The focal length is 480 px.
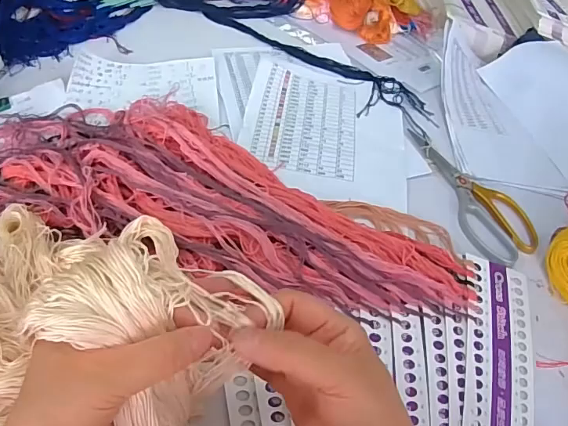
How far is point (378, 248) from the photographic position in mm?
467

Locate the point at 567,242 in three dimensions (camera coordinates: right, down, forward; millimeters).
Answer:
(320, 22, 474)

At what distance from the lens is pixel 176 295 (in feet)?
0.82

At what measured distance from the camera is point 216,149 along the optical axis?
21.06 inches

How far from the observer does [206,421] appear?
0.36 metres

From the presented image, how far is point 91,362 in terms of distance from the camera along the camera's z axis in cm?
21.2

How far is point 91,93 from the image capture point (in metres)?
0.60

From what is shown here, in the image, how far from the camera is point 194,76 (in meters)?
0.65

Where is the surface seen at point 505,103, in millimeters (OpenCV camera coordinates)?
(354, -180, 697)

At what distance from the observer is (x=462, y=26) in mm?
752

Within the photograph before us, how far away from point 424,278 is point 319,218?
12.1 centimetres

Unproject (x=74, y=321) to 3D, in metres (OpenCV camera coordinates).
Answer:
(-0.100, 0.051, 0.212)

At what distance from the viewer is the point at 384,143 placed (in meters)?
0.60
